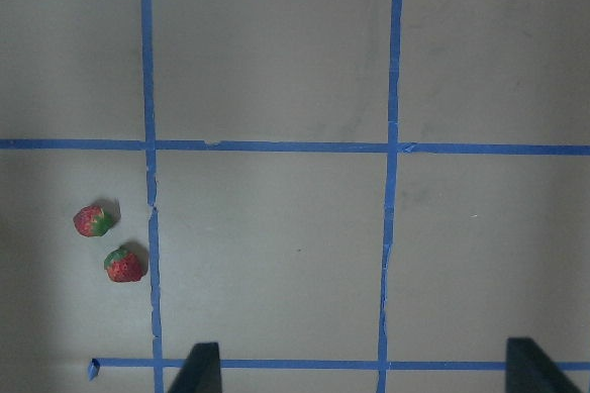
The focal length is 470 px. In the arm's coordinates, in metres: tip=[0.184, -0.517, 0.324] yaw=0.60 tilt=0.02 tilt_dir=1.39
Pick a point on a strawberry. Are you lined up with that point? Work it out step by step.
Strawberry: pixel (93, 221)
Where the gripper would land: (334, 211)
Gap right in the picture ≈ -0.235 m
Gap up in the picture ≈ 0.001 m
Picture right, in the arm's axes = (cos(yaw), sin(yaw)) = (cos(0.60), sin(0.60)) = (0.825, 0.565)
Picture up, in the arm's axes = (-sin(yaw), cos(yaw)) = (-0.565, 0.825)
Move = gap right × picture right + gap up × picture up = -0.235 × (0.825, 0.565) + 0.001 × (-0.565, 0.825) = (-0.194, -0.132) m
Goal = tip + move = (0.184, -0.517) + (-0.194, -0.132) = (-0.010, -0.649) m
Distance to move = √((-0.194)² + (-0.132)²) = 0.235 m
Lined up (within 0.02 m)? 0.235 ≥ 0.02, so no
